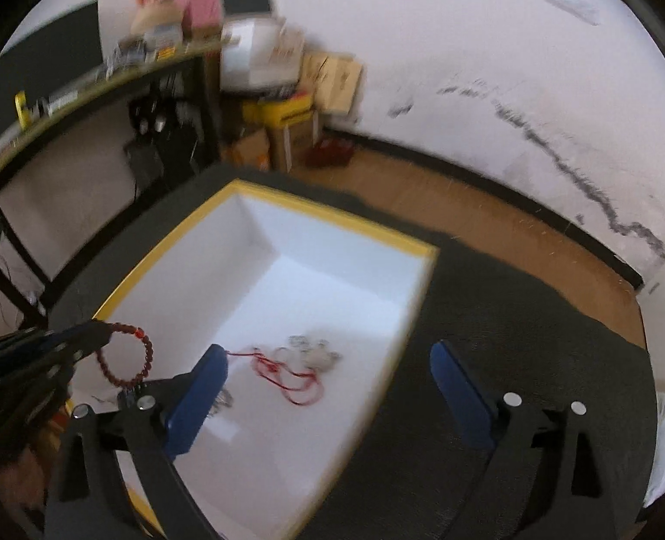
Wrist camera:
Q1. is the spot at pixel (266, 274) more distant from the lens than the spot at pixel (383, 99)
Return a boolean.
A1. False

Q2. Estimate the distance that separates the spot at pixel (226, 398) and the spot at pixel (266, 274). Measure in centimetres.
A2. Estimated: 16.8 centimetres.

Q3. Tell me how far into the scene the spot at pixel (227, 150) sits, measured from the camera. Measure in centimetres.
A3. I'd estimate 100.7 centimetres.

